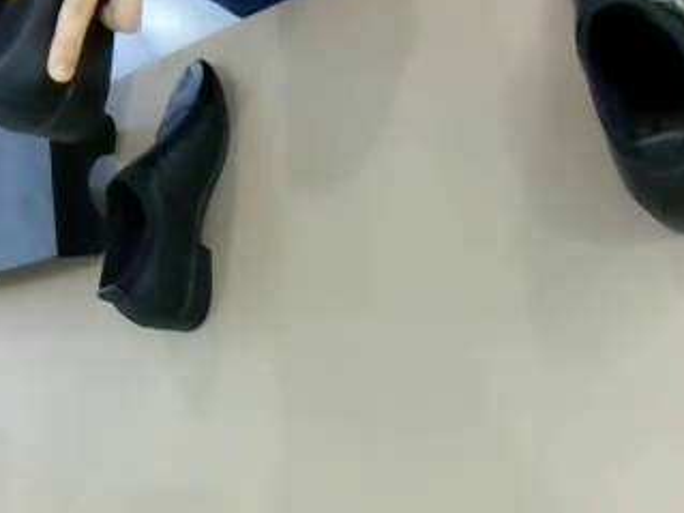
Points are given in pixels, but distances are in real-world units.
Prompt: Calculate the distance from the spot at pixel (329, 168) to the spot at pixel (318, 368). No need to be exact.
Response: 7 in

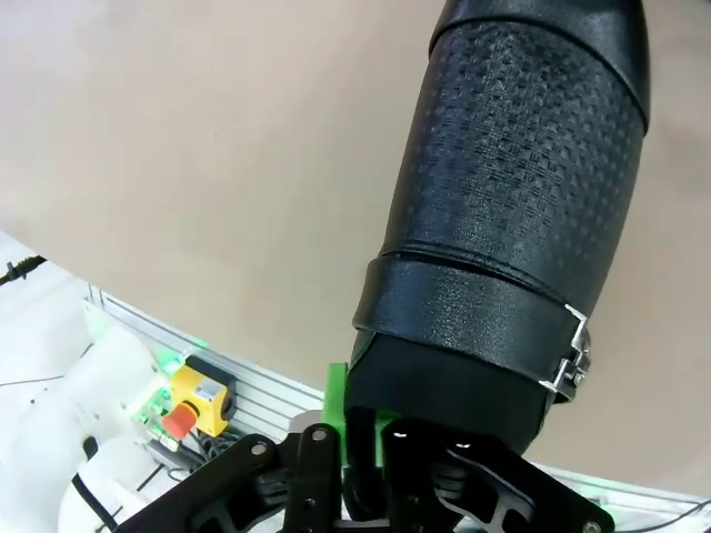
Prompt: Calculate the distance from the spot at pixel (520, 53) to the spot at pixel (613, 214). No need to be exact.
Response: 2 in

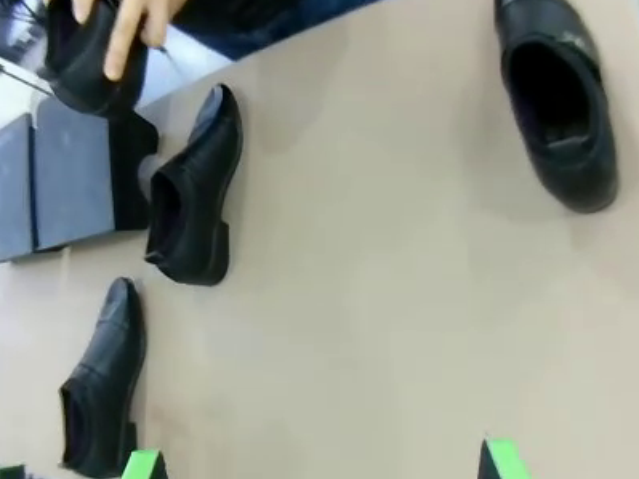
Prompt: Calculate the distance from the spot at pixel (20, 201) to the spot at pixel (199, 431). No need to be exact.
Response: 21 in

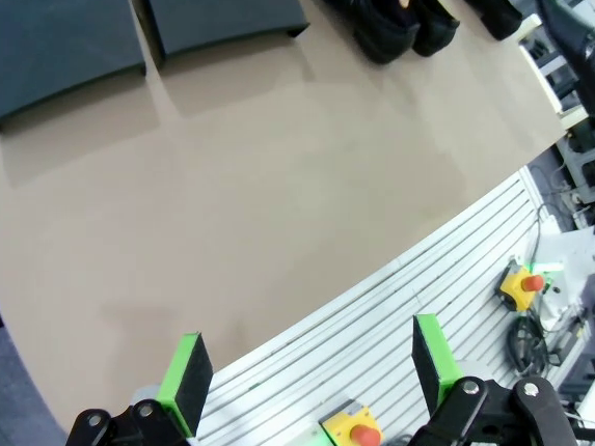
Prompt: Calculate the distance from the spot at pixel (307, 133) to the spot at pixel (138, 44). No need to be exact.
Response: 10 in

